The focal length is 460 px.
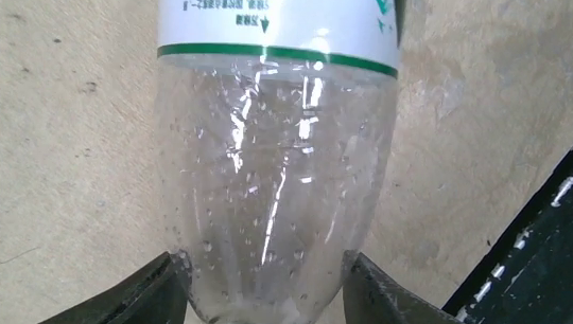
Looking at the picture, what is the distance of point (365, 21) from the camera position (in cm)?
9.9

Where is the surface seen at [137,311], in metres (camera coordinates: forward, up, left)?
(0.094, -0.031, 0.031)

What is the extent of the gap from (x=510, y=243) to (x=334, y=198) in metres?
0.112

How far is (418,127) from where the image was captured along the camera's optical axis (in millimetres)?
172

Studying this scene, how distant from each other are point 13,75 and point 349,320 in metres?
0.131

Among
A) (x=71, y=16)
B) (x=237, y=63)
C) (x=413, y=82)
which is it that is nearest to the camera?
(x=237, y=63)

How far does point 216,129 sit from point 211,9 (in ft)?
0.084

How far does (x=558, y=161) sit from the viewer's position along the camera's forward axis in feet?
0.603

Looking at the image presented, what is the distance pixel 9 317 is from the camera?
0.159 meters

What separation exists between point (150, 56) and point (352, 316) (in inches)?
4.13

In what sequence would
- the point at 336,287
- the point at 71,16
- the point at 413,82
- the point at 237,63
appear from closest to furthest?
the point at 237,63 → the point at 336,287 → the point at 71,16 → the point at 413,82

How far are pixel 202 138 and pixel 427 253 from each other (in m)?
0.115

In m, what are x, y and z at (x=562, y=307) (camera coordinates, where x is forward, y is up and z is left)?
(0.189, -0.062, -0.118)

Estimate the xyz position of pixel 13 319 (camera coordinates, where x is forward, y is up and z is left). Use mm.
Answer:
(160, -56, 98)

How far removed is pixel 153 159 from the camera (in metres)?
0.159

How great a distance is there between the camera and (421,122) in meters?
0.172

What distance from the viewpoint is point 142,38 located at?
0.501 ft

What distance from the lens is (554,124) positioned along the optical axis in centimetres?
18.1

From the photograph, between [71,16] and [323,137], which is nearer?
[323,137]

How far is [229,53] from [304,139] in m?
0.025

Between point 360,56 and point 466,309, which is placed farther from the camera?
point 466,309

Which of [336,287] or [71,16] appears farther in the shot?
[71,16]

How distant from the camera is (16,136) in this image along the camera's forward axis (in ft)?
0.496
